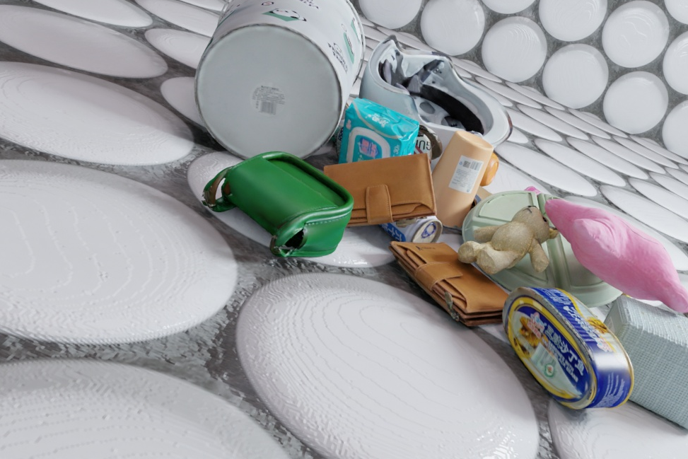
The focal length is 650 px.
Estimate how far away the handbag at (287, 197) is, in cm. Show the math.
Edges: (219, 171), (334, 251)
Actual size ≈ 14.5 cm
Size in pixels = √((334 - 219)² + (251 - 171)²) = 140 px
Depth = focal length × actual size / size in pixels = 650 × 14.5 / 140 = 67.3 cm
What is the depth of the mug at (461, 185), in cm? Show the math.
Edges: (486, 141), (438, 218)
Actual size ≈ 12.9 cm
Size in pixels = √((486 - 438)² + (218 - 141)²) = 91 px
Depth = focal length × actual size / size in pixels = 650 × 12.9 / 91 = 92.1 cm
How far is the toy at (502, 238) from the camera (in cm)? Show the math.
Edges: (461, 262), (548, 222)
Actual size ≈ 11.4 cm
Size in pixels = √((548 - 461)² + (262 - 222)²) = 96 px
Depth = focal length × actual size / size in pixels = 650 × 11.4 / 96 = 77.2 cm
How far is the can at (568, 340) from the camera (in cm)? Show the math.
Edges: (511, 292), (622, 404)
Actual size ≈ 15.3 cm
Size in pixels = √((622 - 511)² + (404 - 292)²) = 158 px
Depth = focal length × actual size / size in pixels = 650 × 15.3 / 158 = 62.9 cm
